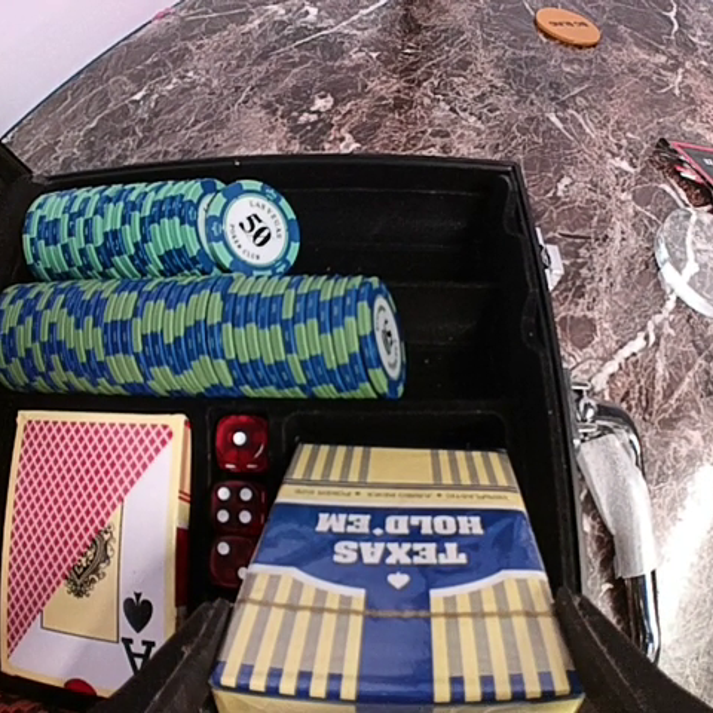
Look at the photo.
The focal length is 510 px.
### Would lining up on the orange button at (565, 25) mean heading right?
Yes

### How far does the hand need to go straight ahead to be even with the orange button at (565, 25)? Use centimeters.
About 30.5 cm

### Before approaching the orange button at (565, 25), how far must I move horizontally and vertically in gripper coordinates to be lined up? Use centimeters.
Right 12.6 cm; up 18.4 cm

